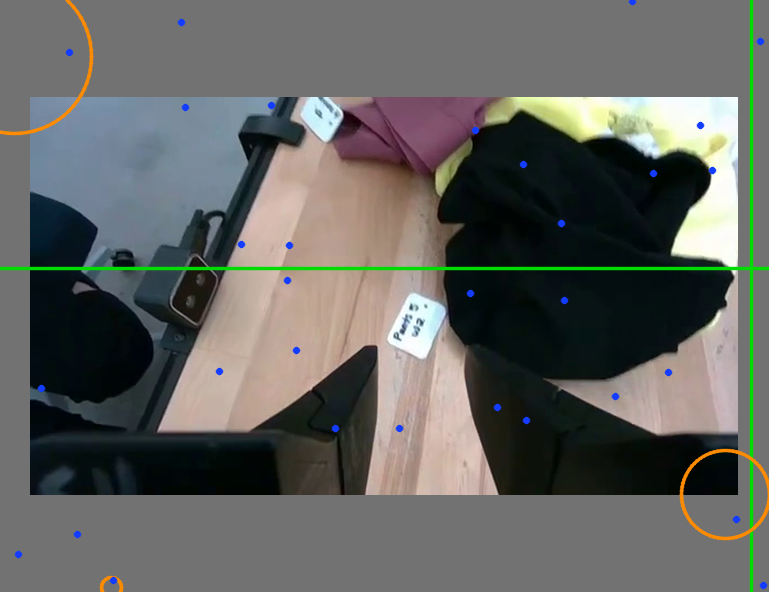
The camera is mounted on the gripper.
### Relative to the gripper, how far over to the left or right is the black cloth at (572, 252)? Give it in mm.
109 millimeters to the right

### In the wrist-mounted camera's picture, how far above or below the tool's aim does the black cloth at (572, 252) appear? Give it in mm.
3 millimeters up

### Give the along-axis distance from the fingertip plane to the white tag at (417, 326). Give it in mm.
about 171 millimeters

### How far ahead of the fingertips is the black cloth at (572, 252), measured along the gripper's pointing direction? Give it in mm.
about 129 millimeters

